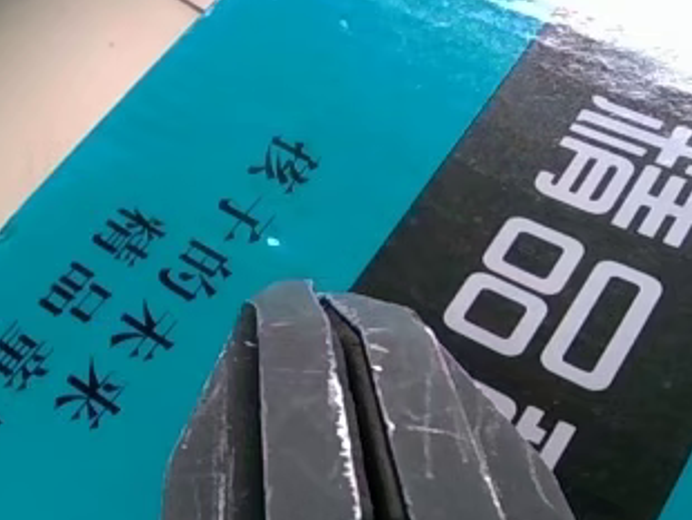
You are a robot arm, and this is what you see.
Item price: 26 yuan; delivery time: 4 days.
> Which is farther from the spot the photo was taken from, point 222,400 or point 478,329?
point 478,329
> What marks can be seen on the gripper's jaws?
Pale scratches and scuffs
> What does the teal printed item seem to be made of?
It looks like glossy printed card or paper.
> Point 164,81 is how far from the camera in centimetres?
~15.4 centimetres
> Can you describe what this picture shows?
A dark gripper with its jaws nearly closed is in front of a glossy teal surface with a black band and Chinese characters printed on it.
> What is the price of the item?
The item's price is 26 yuan.
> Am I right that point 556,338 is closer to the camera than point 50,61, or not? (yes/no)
yes
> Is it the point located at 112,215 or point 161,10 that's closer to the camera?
the point located at 112,215
